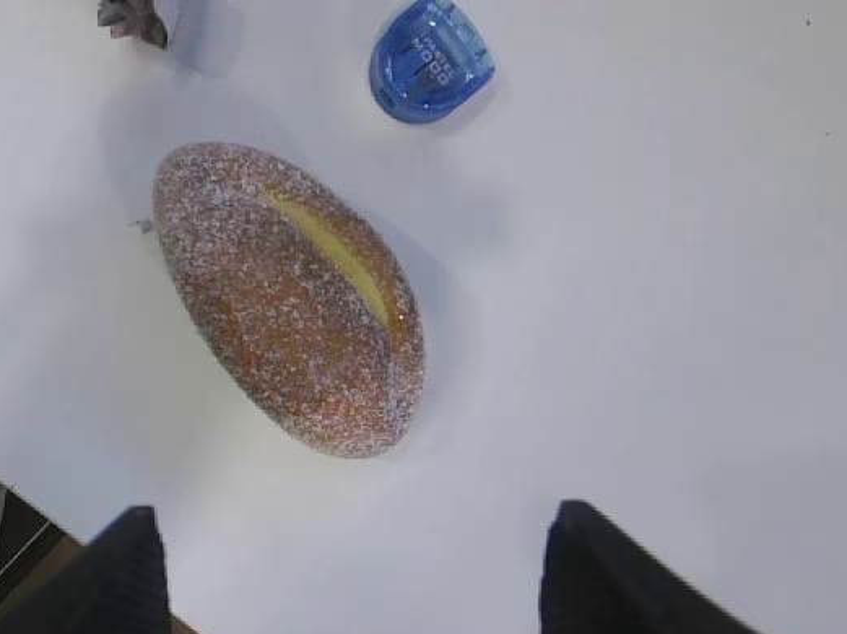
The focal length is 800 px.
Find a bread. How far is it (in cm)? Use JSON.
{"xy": [295, 291], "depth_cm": 22.5}
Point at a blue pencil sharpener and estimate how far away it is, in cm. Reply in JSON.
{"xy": [431, 57], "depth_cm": 27.3}
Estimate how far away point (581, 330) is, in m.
0.307
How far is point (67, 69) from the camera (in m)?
0.265
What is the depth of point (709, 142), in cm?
31.4
